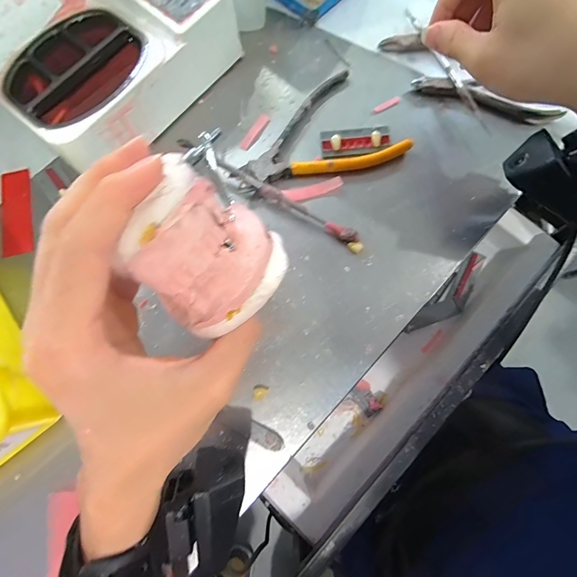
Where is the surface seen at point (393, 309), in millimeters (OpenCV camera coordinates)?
(82, 17, 262)

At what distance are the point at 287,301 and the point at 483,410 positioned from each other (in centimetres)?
36.2

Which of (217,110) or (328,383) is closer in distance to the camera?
(328,383)

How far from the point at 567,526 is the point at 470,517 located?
12.5cm

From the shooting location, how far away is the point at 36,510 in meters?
0.231

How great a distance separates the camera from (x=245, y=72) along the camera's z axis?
0.321m

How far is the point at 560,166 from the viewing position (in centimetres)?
20.5

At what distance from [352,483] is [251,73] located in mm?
429

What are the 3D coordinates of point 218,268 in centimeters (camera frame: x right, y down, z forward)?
(-3.0, -0.8, 14.3)

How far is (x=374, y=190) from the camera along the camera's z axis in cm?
28.6

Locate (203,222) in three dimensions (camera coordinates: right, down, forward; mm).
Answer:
(-36, -28, 141)

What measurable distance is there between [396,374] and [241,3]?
1.373 feet

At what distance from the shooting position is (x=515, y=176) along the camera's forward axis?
224 millimetres

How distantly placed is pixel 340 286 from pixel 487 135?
0.595 feet

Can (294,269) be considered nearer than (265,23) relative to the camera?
Yes

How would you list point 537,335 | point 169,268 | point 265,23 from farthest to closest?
1. point 537,335
2. point 265,23
3. point 169,268

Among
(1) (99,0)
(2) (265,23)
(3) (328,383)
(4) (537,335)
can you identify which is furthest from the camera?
(4) (537,335)

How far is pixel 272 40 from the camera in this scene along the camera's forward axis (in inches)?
13.00

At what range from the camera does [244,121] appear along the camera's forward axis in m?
0.305

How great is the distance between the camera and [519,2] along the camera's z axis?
7.53 inches

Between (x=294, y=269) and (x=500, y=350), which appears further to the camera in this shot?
(x=500, y=350)

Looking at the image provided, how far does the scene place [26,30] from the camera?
29.6 centimetres

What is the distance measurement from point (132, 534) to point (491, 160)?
356 mm
